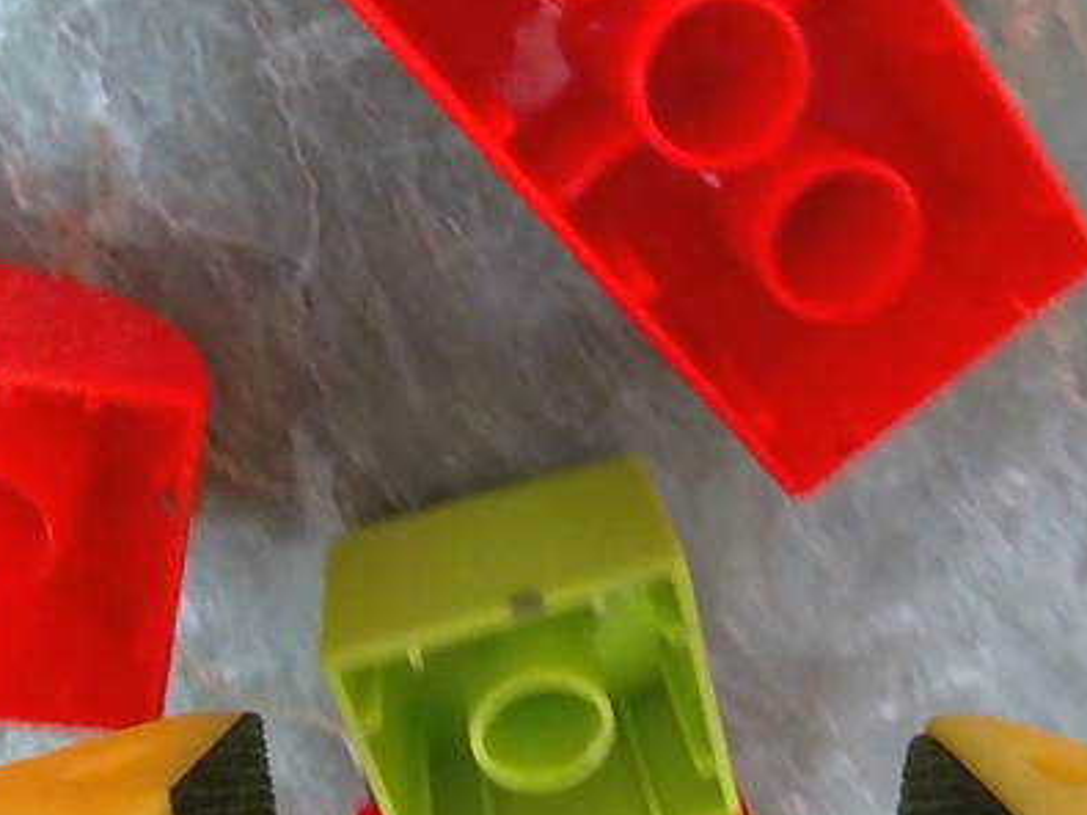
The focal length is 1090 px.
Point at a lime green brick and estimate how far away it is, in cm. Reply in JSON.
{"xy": [513, 645], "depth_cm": 9.8}
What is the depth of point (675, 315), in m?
0.088
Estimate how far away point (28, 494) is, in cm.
7.9
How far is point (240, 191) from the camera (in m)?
0.095
